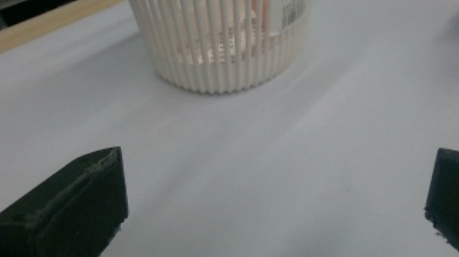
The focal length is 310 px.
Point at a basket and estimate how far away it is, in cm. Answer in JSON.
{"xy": [222, 31], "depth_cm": 20.5}
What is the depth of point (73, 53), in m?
0.296
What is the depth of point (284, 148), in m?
0.215
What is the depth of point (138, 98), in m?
0.251
